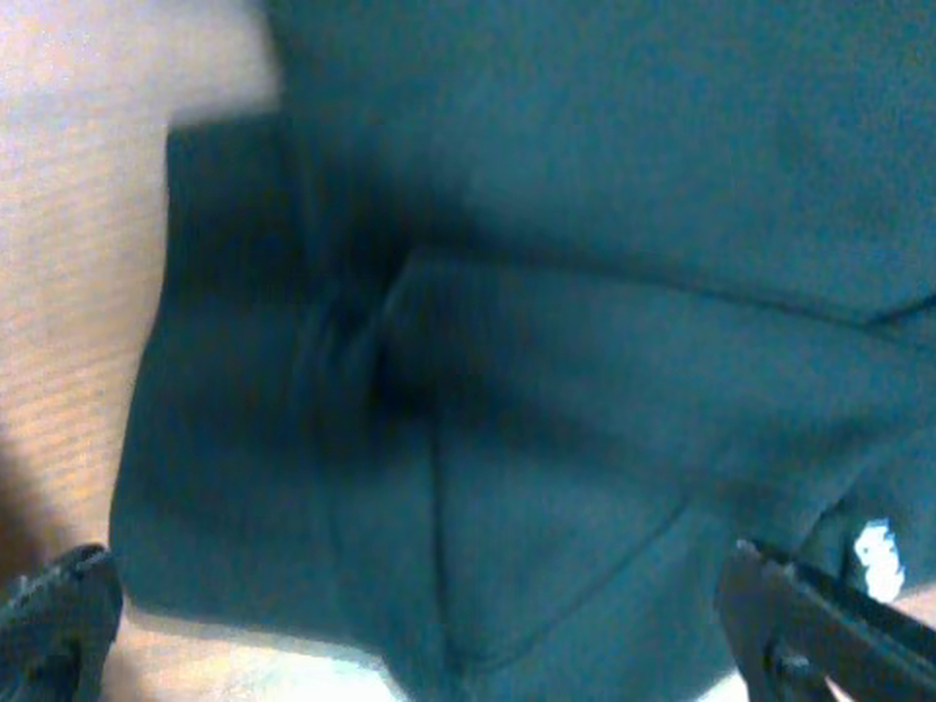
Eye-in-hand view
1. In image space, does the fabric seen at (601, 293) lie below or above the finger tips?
Above
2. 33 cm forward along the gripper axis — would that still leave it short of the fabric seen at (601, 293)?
No
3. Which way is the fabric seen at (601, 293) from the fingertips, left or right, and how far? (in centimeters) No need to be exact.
6 to the right
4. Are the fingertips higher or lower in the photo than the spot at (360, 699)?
Higher
